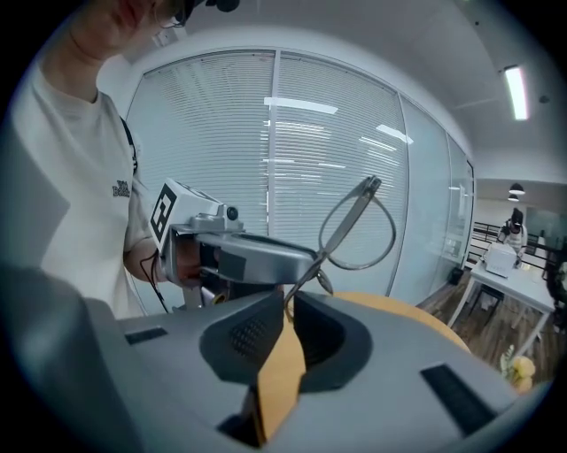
pixel x=395, y=304 range from camera: 22.4 inches
direct distance pixel x=395, y=304–pixel x=192, y=258: 37.1 inches
distant one of pixel x=406, y=200, pixel x=178, y=253: Pixel x=406, y=200
depth of pixel x=386, y=138: 29.7 inches
pixel x=289, y=230 → pixel x=406, y=200 length: 38.8 inches
pixel x=289, y=230 camera depth: 29.4 inches
pixel x=220, y=164 depth: 24.9 inches
